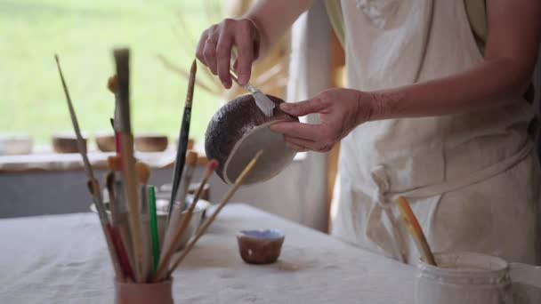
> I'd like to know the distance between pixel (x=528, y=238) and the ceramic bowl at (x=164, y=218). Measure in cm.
approx 50.3 cm
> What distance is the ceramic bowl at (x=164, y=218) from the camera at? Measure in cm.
Around 118.0 cm.
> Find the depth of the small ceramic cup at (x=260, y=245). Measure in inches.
Roughly 46.6 in.
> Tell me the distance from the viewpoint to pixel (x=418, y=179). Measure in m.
Roughly 1.266 m.
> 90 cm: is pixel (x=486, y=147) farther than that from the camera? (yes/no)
Yes.
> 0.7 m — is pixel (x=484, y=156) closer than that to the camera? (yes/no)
No.
